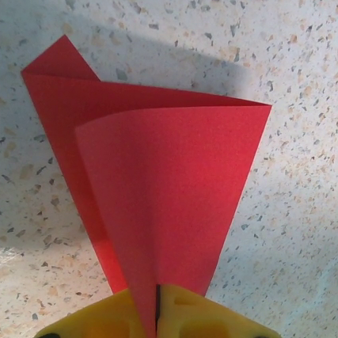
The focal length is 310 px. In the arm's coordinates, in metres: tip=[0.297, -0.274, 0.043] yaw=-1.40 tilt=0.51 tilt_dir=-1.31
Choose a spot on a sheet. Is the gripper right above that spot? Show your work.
Sheet: at (161, 180)
Going straight down, the gripper lands at: (119, 250)
Gap right in the picture ≈ 0.018 m
Gap up in the picture ≈ 0.025 m
Picture right, in the arm's axes = (cos(yaw), sin(yaw)) = (cos(-1.40), sin(-1.40)) = (0.170, -0.985)
Picture up, in the arm's axes = (-sin(yaw), cos(yaw)) = (0.985, 0.170)
Move = gap right · picture right + gap up · picture up = 0.018 · (0.170, -0.985) + 0.025 · (0.985, 0.170) = (0.028, -0.013) m
Goal = tip + move = (0.297, -0.274) + (0.028, -0.013) = (0.325, -0.287) m
Distance to move = √(0.028² + (-0.013)²) = 0.031 m
Lined up (within 0.02 m)? 0.031 ≥ 0.02, so no
